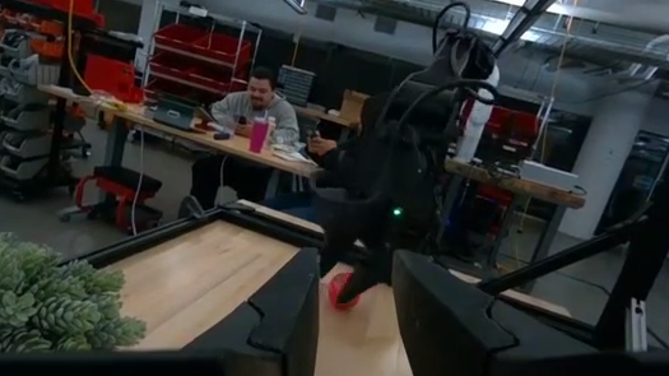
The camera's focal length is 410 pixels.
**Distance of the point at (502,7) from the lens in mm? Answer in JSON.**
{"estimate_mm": 4526}

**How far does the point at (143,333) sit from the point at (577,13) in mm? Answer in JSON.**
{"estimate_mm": 4732}

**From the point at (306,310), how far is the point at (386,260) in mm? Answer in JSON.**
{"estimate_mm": 420}

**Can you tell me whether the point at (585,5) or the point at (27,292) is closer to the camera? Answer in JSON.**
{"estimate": "point at (27,292)"}

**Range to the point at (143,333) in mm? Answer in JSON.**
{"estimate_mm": 281}

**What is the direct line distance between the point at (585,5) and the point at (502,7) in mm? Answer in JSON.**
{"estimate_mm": 827}

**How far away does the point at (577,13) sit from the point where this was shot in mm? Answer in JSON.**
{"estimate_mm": 3965}

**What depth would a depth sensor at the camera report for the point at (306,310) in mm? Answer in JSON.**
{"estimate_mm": 77}

